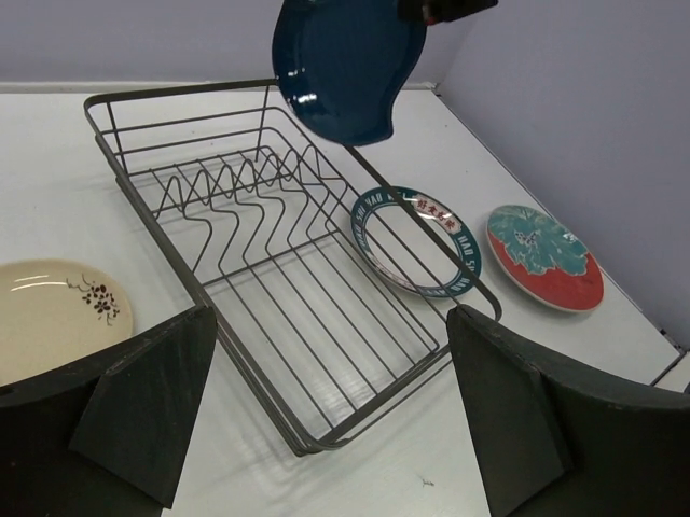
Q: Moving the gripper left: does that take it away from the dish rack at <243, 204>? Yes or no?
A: no
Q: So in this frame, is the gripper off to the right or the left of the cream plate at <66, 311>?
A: right
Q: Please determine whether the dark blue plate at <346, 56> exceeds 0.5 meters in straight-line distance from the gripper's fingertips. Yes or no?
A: no
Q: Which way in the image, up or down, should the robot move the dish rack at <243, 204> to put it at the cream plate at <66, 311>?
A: down
